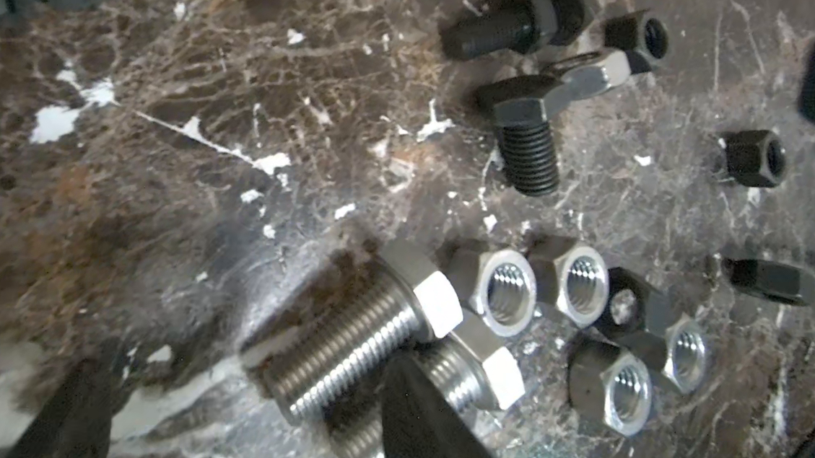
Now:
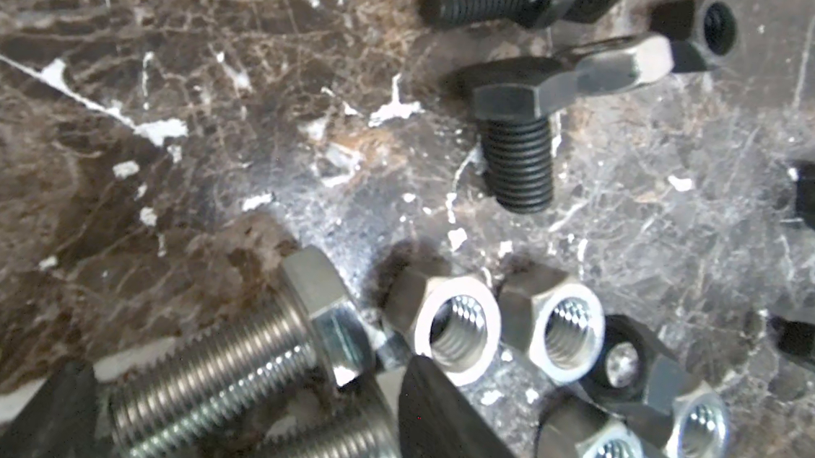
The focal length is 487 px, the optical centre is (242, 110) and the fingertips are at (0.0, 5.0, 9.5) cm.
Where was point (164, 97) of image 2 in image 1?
[270, 137]
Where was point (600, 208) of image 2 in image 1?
[588, 187]
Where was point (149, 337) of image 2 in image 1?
[279, 328]
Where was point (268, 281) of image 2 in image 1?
[360, 273]
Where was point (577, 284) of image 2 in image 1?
[585, 246]
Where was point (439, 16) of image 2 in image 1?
[461, 52]
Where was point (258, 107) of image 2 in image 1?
[337, 137]
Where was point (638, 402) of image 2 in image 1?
[642, 331]
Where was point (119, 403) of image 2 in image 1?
[272, 381]
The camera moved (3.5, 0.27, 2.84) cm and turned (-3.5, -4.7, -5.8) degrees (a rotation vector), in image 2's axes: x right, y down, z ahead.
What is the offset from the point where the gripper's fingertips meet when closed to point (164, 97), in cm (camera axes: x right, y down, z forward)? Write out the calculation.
Match in image 1: (270, 137)
Lens distortion: small
Corrected for the turn = (270, 137) rotated by (3.5, 4.7, 5.8) degrees = (309, 112)
Shift in x = 309 − 164 = 145 px
Pixels from centre = 309 − 242 = 67 px
Depth = (focal length × move right − pixels from centre × move ahead) / shift = (487 × 3.5 − 67 × 2.84) / 145 = (1704.5 − 190.28) / 145 = 1514.22 / 145 = 10.4 cm
Right of the camera = (x − centre x) × depth / focal length = (164 − 242) × 10.4 / 487 = -1.7 cm
Down from the camera = (y − centre y) × depth / focal length = (97 − 110) × 10.4 / 487 = -0.3 cm
Offset = (right, down, depth) − fingertips = (-1.7, -0.3, 10.4) − (0.0, 5.0, 9.5) = (-1.7, -5.3, 0.9) cm
Between the fingers? no
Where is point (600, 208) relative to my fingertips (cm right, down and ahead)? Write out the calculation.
Match in image 1: (588, 187)
Lens distortion: small
Corrected for the turn = (588, 187) rotated by (3.5, 4.7, 5.8) degrees = (639, 199)
Shift in x = 639 − 600 = 39 px
Pixels from centre = 639 − 242 = 397 px
Depth = (focal length × move right − pixels from centre × move ahead) / shift = (487 × 3.5 − 397 × 2.84) / 39 = (1704.5 − 1127.48) / 39 = 577.02 / 39 = 14.8 cm
Right of the camera ≈ 10.9 cm
Down from the camera ≈ 2.8 cm
Offset = (right, down, depth) − fingertips = (10.9, 2.8, 14.8) − (0.0, 5.0, 9.5) = (10.9, -2.2, 5.3) cm
Between the fingers? no
